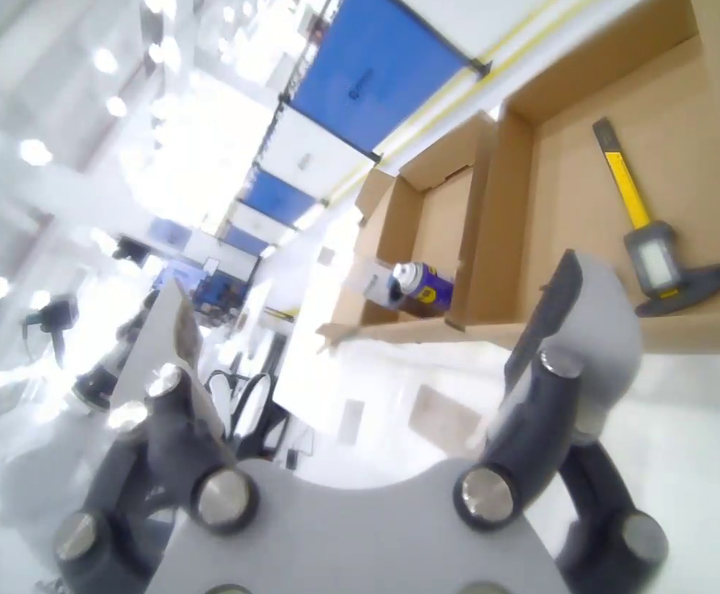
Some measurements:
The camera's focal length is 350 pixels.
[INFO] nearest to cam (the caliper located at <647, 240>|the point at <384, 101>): The caliper located at <647, 240>
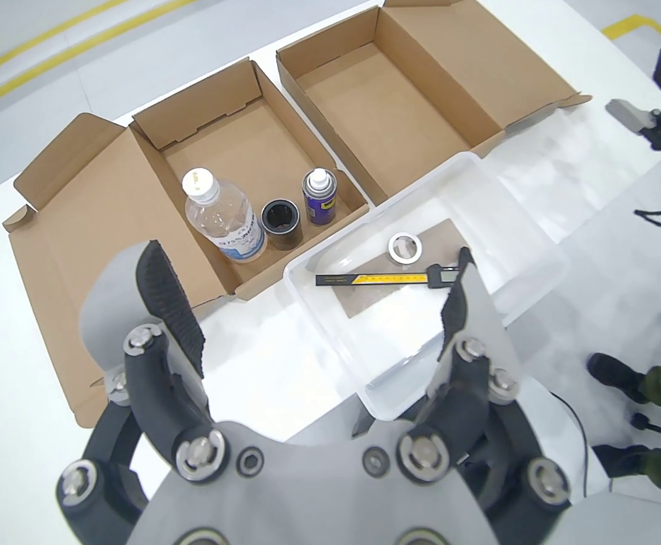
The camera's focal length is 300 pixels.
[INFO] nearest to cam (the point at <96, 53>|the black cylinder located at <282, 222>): The black cylinder located at <282, 222>
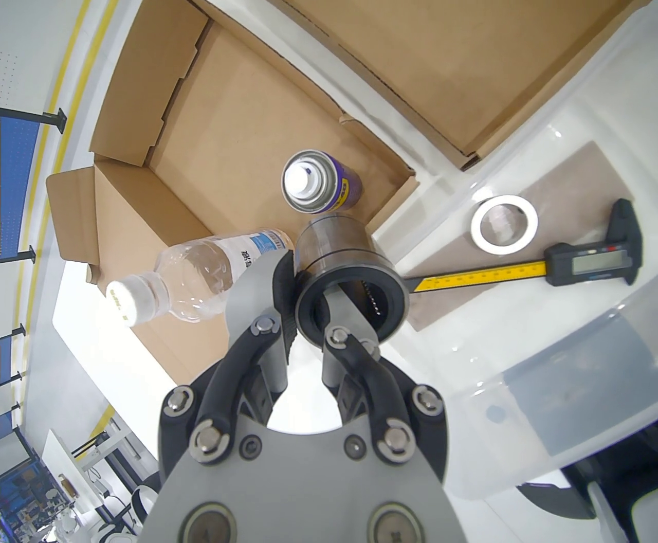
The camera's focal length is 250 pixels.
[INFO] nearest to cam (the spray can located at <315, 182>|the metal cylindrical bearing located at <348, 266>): The metal cylindrical bearing
